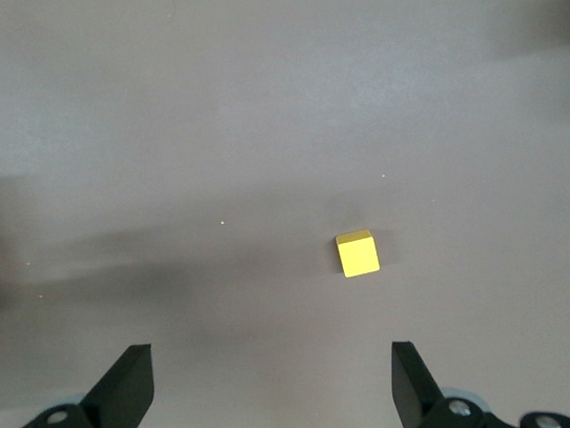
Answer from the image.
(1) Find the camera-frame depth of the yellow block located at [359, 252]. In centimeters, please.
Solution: about 56cm
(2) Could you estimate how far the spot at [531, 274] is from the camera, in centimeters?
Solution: about 59cm
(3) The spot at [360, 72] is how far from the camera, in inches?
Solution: about 22in
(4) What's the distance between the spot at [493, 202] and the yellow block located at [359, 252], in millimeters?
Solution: about 213mm
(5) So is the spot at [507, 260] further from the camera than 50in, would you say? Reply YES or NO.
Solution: NO
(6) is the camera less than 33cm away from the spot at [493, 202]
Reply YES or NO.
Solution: NO
